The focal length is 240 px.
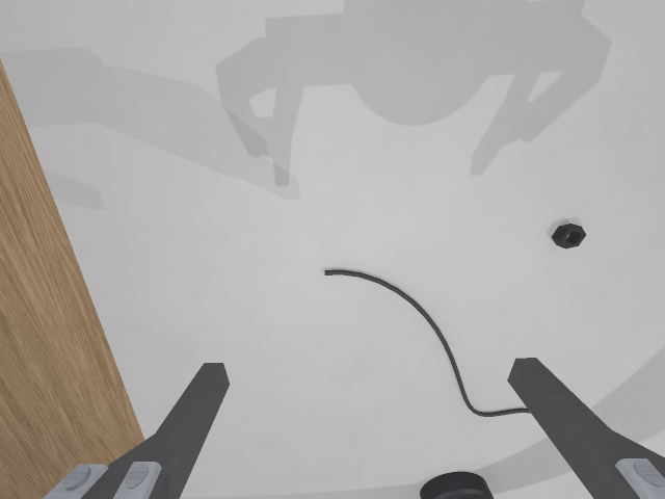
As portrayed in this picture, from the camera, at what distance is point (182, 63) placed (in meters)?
0.14

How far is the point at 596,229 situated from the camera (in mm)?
184

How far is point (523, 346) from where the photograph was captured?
22.8cm

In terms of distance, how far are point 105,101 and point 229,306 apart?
0.16 meters

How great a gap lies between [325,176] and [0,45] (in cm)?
19.8

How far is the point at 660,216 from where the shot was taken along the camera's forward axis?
0.18 meters

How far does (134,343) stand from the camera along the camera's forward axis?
0.22 meters

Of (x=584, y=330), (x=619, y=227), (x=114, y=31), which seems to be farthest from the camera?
(x=584, y=330)

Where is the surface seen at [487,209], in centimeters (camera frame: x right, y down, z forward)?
(11.6, -3.0, 17.7)

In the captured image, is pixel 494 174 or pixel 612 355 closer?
pixel 494 174

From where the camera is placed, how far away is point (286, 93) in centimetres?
14.7

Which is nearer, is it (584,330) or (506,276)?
(506,276)

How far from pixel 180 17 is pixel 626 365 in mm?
466

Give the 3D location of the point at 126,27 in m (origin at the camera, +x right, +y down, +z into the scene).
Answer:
(-0.116, -0.125, 0.134)

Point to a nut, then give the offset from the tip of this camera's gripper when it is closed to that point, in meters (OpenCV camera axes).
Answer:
(572,238), offset (0.171, -0.056, 0.091)

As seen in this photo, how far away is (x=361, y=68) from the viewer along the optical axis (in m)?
0.14

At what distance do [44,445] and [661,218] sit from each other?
2415 millimetres

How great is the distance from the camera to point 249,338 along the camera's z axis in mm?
218
